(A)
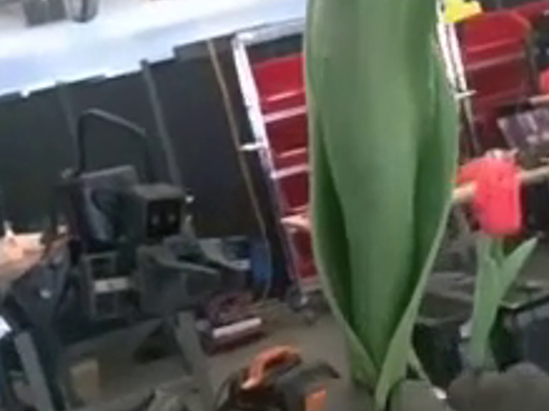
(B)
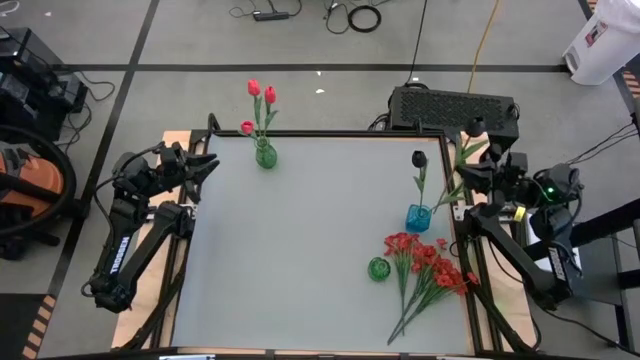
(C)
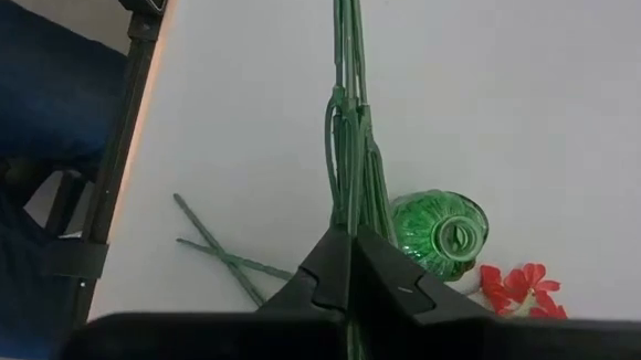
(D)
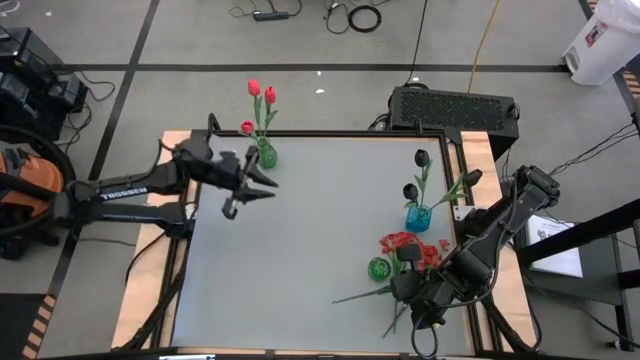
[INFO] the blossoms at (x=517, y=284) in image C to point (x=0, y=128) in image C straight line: 0.6 metres.
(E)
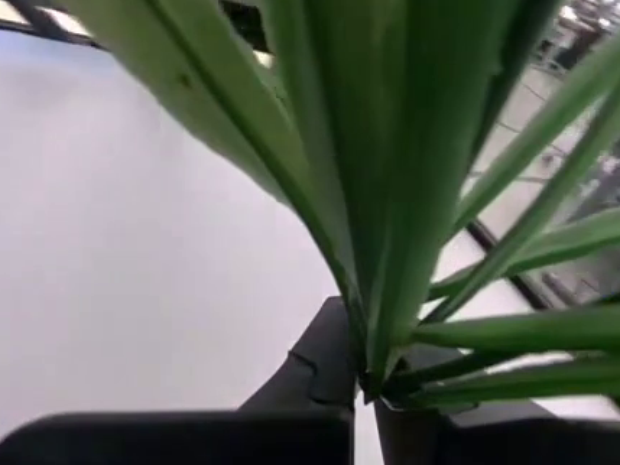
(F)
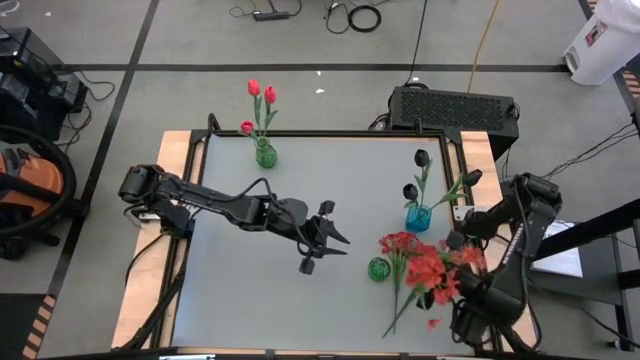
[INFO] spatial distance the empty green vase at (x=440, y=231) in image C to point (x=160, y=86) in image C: 0.2 metres.
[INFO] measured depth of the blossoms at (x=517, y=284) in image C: 0.3 metres.
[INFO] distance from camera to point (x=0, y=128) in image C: 0.5 metres.
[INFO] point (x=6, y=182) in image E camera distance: 0.4 metres.
